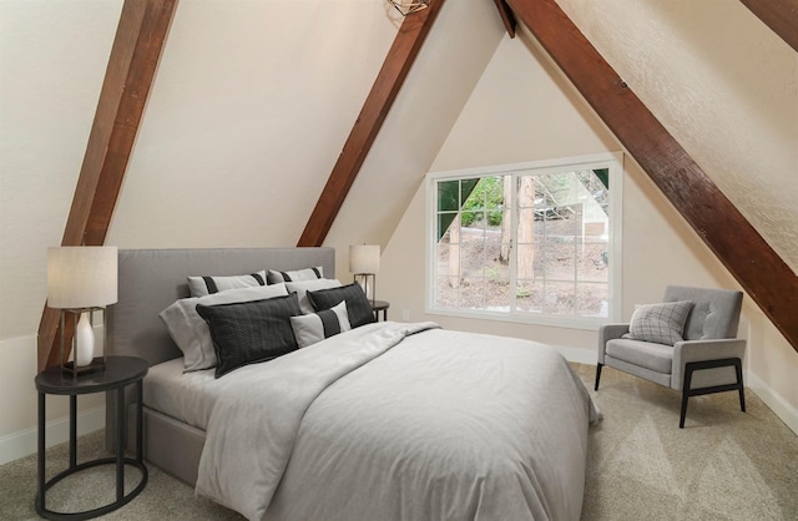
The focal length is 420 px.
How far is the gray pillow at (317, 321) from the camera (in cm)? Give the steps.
Edges: (294, 333), (348, 316)
Physical size ≈ 33.4 cm
Apparent size = sqrt((348 - 294)^2 + (333 - 316)^2) = 57 px
Depth = focal length * physical size / apparent size = 420 * 33.4 / 57 = 246.1 cm
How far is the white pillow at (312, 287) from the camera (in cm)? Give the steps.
Edges: (288, 290), (341, 285)
Physical size ≈ 35.8 cm
Apparent size = sqrt((341 - 288)^2 + (290 - 285)^2) = 53 px
Depth = focal length * physical size / apparent size = 420 * 35.8 / 53 = 283.7 cm
